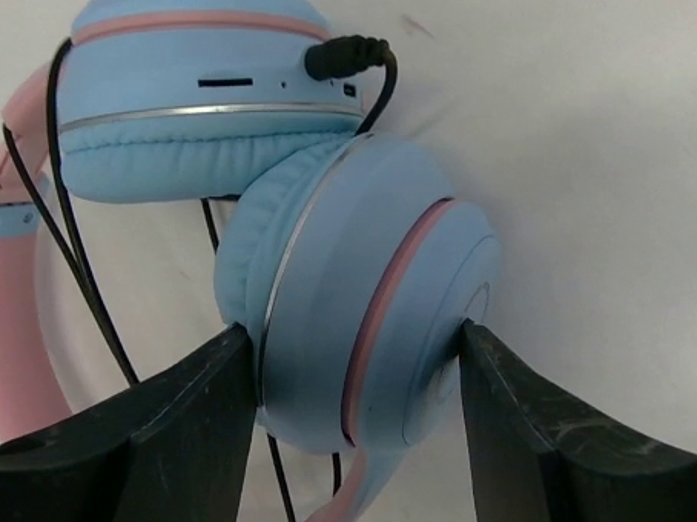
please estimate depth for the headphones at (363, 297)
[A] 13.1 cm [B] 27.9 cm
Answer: [A]
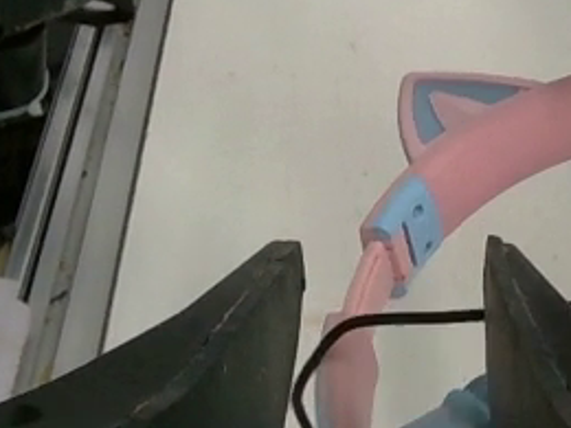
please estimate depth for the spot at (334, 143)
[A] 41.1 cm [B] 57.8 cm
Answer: [B]
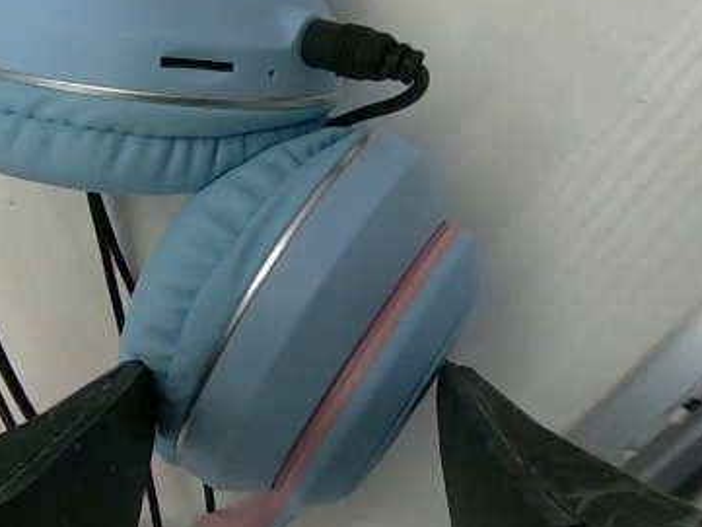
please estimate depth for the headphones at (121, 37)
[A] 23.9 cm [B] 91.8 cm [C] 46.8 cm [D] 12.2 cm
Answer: [D]
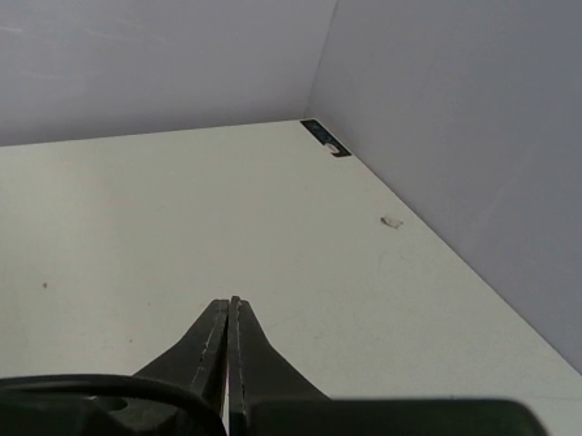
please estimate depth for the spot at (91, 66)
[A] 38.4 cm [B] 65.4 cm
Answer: [B]
